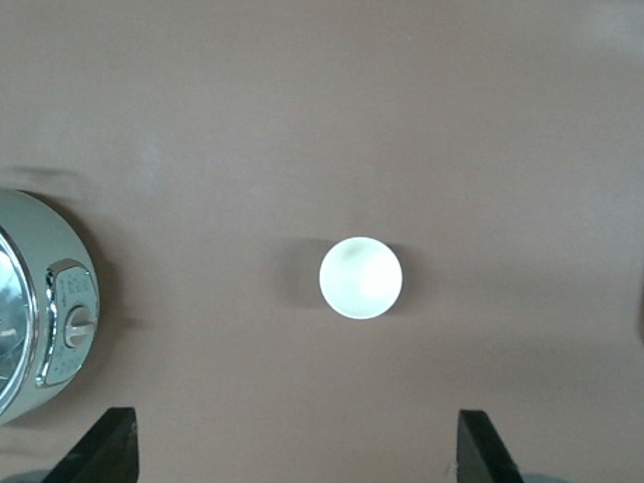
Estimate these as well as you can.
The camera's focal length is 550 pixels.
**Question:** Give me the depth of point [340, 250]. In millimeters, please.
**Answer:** I'd estimate 523 mm.

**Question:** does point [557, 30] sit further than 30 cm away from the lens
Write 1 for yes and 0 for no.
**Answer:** 1

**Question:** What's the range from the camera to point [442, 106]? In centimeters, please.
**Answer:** Approximately 58.3 cm.

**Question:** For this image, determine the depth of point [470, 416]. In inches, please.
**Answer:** I'd say 5.6 in.

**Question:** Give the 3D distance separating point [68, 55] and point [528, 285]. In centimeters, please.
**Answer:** About 56.7 cm.

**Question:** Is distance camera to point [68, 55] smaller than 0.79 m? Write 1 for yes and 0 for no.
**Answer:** 1

